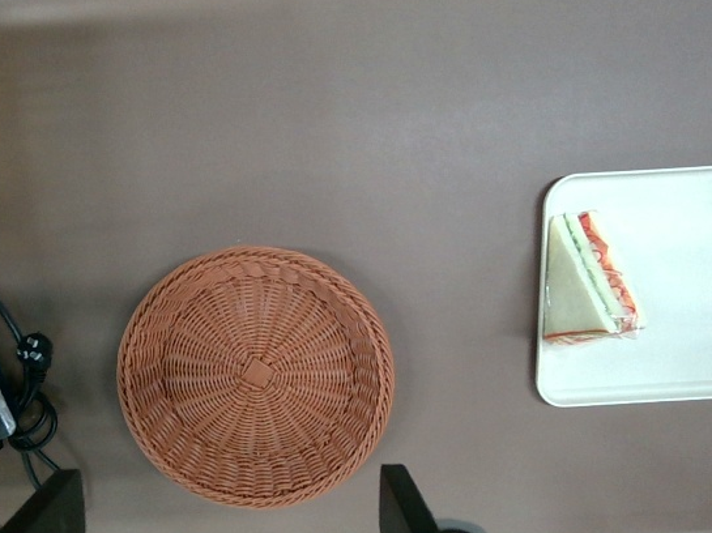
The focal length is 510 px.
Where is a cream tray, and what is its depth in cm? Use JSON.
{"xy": [660, 374], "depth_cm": 58.8}
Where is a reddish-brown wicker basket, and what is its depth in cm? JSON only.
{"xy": [254, 374], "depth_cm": 58.0}
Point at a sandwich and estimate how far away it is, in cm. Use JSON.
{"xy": [589, 278], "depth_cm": 50.2}
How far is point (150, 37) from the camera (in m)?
0.520
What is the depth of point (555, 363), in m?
0.586
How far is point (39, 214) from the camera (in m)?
0.556
